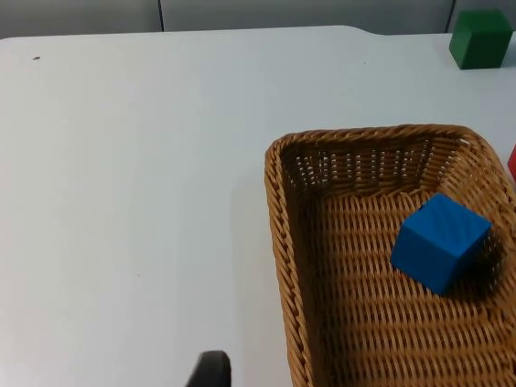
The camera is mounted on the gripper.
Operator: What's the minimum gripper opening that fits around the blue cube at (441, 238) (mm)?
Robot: 60mm.
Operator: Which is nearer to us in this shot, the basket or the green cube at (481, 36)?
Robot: The basket.
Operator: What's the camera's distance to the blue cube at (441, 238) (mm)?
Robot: 429mm.
